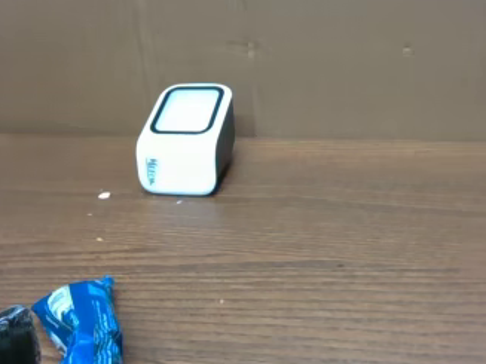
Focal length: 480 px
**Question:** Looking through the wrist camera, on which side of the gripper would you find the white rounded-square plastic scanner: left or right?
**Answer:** Left.

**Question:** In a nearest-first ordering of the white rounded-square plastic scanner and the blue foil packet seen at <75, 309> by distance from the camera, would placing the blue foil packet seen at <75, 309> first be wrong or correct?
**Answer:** Correct.

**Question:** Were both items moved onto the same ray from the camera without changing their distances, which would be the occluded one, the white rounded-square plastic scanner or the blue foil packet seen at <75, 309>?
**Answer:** The white rounded-square plastic scanner.

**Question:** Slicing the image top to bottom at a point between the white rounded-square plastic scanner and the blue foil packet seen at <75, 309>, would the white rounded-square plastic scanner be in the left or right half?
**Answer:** Right.

